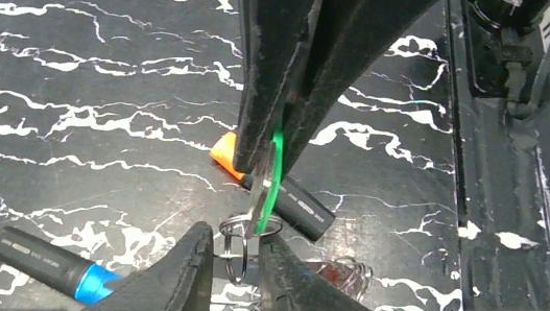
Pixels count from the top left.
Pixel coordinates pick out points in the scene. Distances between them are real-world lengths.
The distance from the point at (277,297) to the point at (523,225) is 335 mm.
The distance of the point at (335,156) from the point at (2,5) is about 335 mm.
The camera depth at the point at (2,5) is 406 mm.
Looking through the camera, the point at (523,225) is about 360 mm away.
